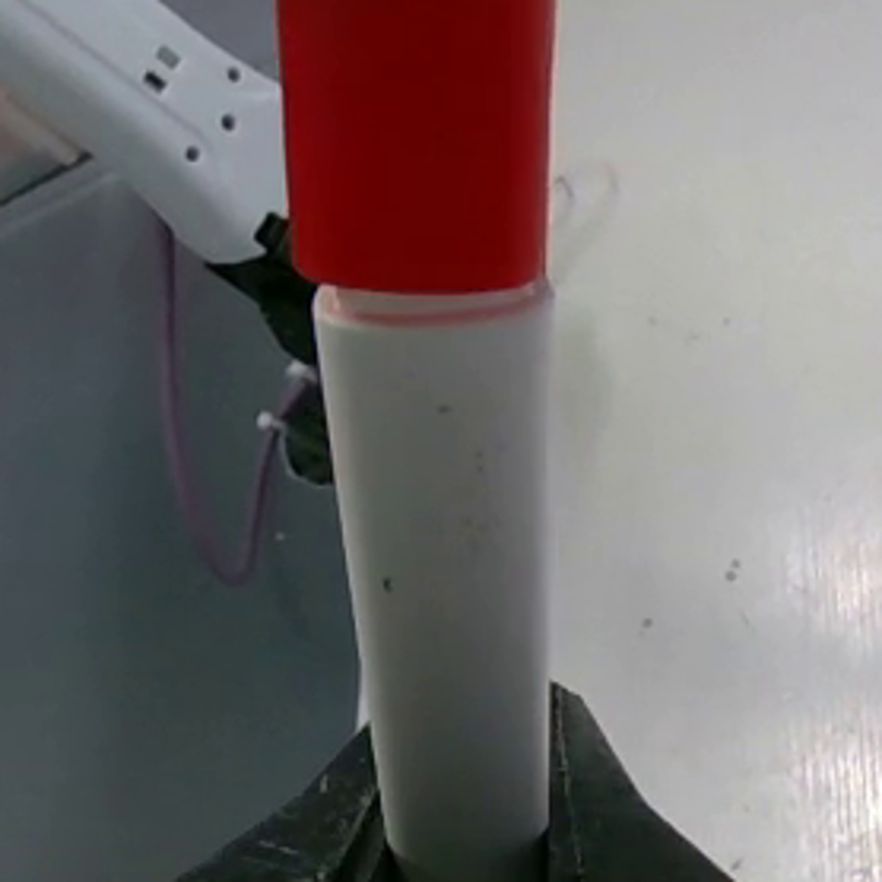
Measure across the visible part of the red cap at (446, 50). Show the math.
True span ≈ 1.3 cm
Edges: (283, 50), (550, 50)
Span in the image = 550 - 283 = 267 px
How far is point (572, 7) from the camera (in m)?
0.684
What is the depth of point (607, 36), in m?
0.658
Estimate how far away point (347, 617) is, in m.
0.586
